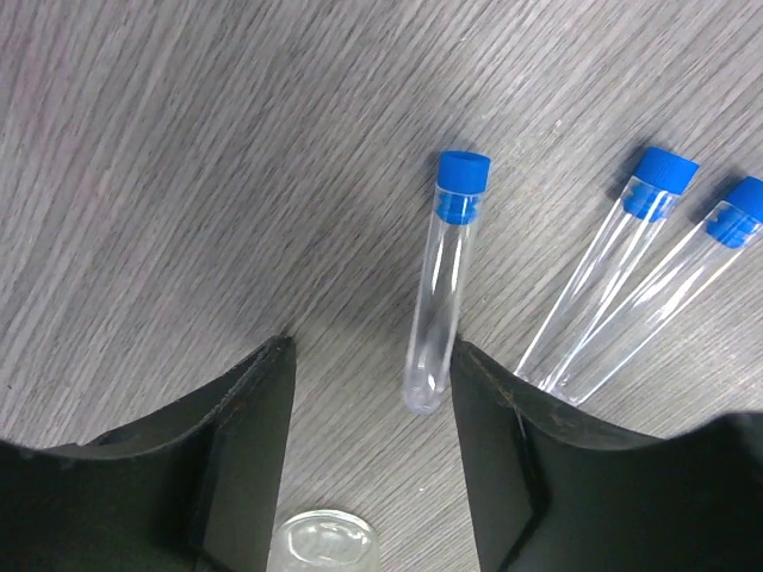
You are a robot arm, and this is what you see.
gripper opening for the blue-capped tube seen at (461,175)	0.5 in
